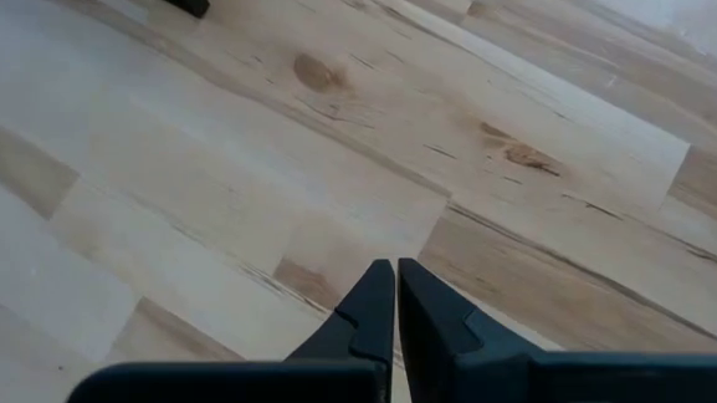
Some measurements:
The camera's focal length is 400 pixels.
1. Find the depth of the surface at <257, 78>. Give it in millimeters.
234 millimeters
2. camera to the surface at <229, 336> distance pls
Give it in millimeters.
213 millimeters
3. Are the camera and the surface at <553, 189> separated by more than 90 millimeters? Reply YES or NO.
YES
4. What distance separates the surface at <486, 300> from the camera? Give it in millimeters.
213 millimeters
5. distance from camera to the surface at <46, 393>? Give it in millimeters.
211 millimeters
